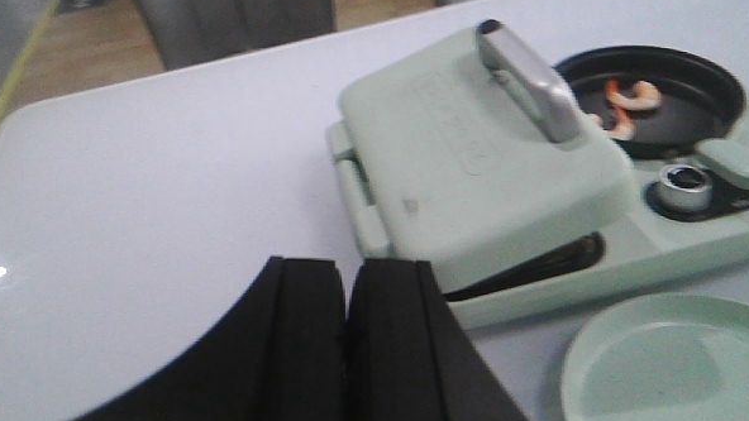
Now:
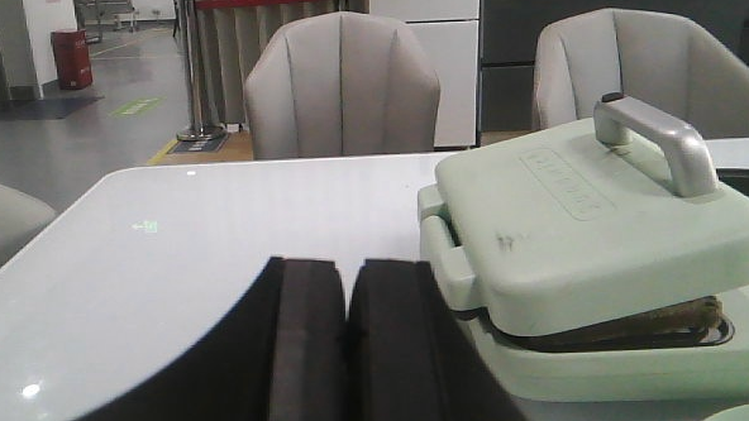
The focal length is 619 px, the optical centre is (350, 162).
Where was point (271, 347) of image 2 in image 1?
on the gripper
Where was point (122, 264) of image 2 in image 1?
[54, 239]
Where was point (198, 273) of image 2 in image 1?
[132, 236]
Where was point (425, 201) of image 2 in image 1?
[335, 144]
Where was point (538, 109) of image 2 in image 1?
out of view
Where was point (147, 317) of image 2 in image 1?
[98, 298]
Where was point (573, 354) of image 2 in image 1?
[477, 297]
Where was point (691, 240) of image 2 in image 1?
[564, 195]
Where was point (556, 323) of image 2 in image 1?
[460, 281]
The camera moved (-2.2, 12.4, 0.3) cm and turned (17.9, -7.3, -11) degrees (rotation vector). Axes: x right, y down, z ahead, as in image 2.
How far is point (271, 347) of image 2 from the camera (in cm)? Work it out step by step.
Same point in image 1: it moves with the camera, so can't triangulate
Estimated depth ≈ 8.8 cm
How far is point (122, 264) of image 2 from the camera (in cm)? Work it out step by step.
Same point in image 1: (54, 239)
Lens distortion: small
Without the rotation = (54, 239) rotated by (-17.9, 7.3, 11) degrees = (100, 385)
Shift in y = 385 − 264 = 121 px
Pixels from centre = 385 − 162 = 223 px
Depth = (focal length × move down − pixels from centre × move ahead) ÷ shift = (619 × 12.4 − 223 × 0.3) ÷ 121 = (7675.6 − 66.9) ÷ 121 = 7608.7 ÷ 121 = 62.9 cm
